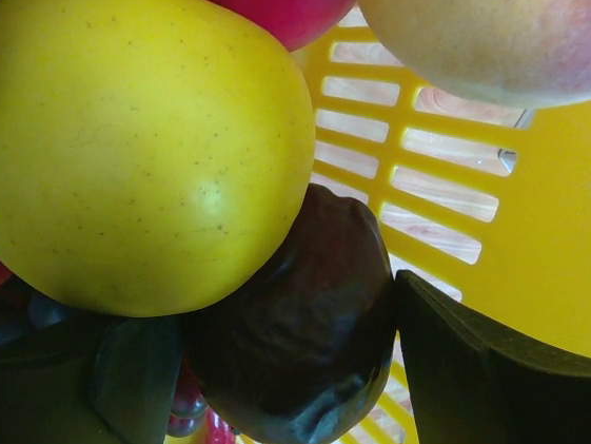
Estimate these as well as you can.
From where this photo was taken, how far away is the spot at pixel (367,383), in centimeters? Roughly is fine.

10

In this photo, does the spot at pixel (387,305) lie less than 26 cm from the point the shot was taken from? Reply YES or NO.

YES

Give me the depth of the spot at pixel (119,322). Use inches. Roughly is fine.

3

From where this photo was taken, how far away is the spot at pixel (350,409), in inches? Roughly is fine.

4

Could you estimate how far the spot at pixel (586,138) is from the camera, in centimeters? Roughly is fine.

11

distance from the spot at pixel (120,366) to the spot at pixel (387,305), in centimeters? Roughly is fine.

7

